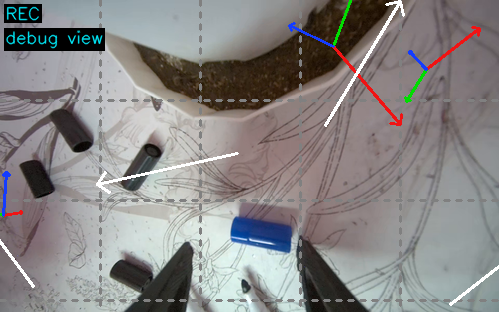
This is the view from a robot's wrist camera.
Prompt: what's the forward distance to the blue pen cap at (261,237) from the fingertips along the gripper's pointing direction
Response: 0.007 meters

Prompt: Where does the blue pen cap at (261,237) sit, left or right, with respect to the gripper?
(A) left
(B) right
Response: (B)

